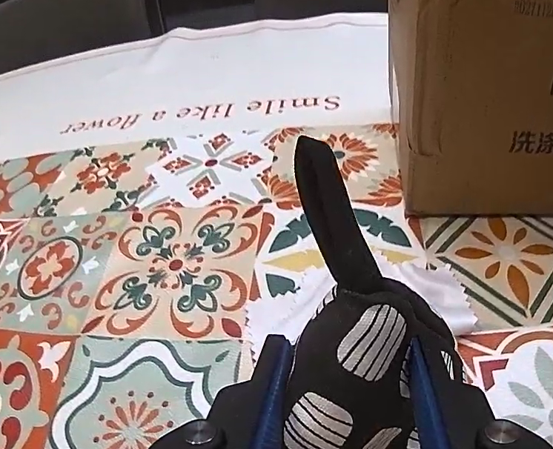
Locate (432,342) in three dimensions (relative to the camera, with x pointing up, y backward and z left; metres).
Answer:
(-0.029, -0.103, -0.037)

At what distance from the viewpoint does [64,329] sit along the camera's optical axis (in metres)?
0.230

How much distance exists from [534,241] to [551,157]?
0.164 ft

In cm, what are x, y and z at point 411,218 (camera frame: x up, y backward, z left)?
(0.4, -25.6, -7.8)

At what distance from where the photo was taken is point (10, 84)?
23.30 inches

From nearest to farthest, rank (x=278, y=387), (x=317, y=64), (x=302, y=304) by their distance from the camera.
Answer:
(x=278, y=387) < (x=302, y=304) < (x=317, y=64)

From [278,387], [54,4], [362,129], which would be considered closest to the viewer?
[278,387]

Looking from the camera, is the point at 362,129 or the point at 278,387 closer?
the point at 278,387

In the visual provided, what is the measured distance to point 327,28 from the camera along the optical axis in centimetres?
53.2

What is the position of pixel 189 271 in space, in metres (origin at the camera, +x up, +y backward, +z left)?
(-0.026, -0.249, 0.049)

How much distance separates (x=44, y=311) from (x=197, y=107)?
234 millimetres

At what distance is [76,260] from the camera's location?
10.65 inches

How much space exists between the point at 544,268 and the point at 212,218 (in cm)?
19.6

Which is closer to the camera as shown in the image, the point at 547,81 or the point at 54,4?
the point at 547,81

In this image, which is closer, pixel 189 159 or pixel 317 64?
pixel 189 159

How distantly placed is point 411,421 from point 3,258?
0.292 m

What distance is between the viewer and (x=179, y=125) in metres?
0.381

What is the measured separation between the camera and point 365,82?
0.398m

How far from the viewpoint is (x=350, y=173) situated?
0.296m

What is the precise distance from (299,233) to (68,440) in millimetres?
167

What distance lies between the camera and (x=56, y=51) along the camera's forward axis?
25.86 inches

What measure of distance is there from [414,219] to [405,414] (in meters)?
0.164

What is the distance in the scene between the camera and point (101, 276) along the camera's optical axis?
257mm
